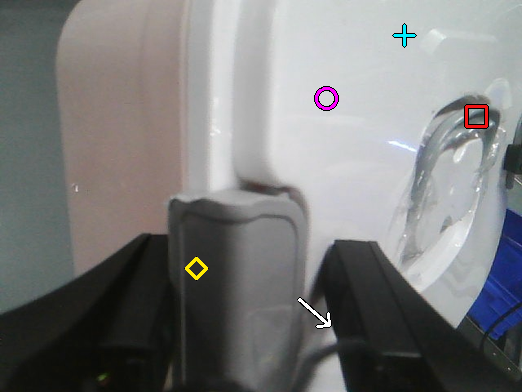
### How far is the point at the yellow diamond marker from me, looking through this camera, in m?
0.090 m

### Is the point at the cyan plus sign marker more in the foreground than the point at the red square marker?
yes

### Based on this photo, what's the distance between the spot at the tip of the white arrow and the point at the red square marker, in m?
0.133 m

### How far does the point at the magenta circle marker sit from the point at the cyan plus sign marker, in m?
0.043 m

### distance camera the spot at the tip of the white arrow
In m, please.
0.117 m

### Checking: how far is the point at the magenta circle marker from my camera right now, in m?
0.111 m

